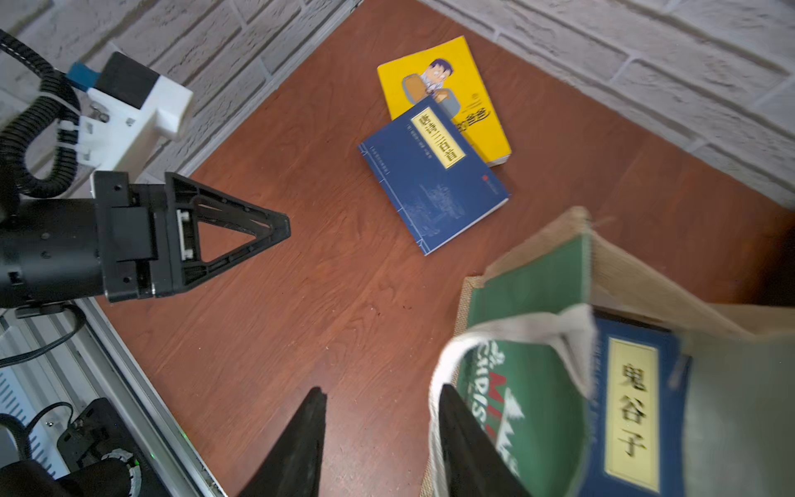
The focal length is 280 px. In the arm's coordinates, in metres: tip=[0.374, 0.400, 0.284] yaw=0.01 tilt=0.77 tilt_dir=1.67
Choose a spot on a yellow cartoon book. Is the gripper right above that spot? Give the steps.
Yellow cartoon book: at (447, 86)
Going straight down, the gripper lands at: (408, 357)
Offset right in the image ~ 0.065 m
Offset up in the image ~ 0.366 m
Image right, in the arm's axes = (cos(yaw), sin(yaw)) = (cos(0.01), sin(0.01)) = (1.000, 0.010)
Image up, in the arm's axes = (-sin(yaw), cos(yaw)) = (-0.010, 1.000)
Move = offset right * image right + offset up * image up = 0.065 * (1.000, 0.010) + 0.366 * (-0.010, 1.000) = (0.061, 0.367) m
New position = tip + move = (0.374, 0.400) + (0.061, 0.367) = (0.435, 0.767) m
Length of the move = sqrt(0.061**2 + 0.367**2) = 0.372 m
Lined up (within 0.02 m)? 0.372 >= 0.02, so no
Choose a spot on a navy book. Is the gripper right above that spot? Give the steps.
Navy book: at (432, 180)
Going straight down, the gripper lands at: (408, 357)
Offset right in the image ~ 0.035 m
Offset up in the image ~ 0.215 m
Image right, in the arm's axes = (cos(yaw), sin(yaw)) = (cos(0.01), sin(0.01)) = (1.000, 0.010)
Image up, in the arm's axes = (-sin(yaw), cos(yaw)) = (-0.010, 1.000)
Move = offset right * image right + offset up * image up = 0.035 * (1.000, 0.010) + 0.215 * (-0.010, 1.000) = (0.033, 0.215) m
New position = tip + move = (0.374, 0.400) + (0.033, 0.215) = (0.407, 0.615) m
Length of the move = sqrt(0.033**2 + 0.215**2) = 0.218 m
Lined up (within 0.02 m)? 0.218 >= 0.02, so no
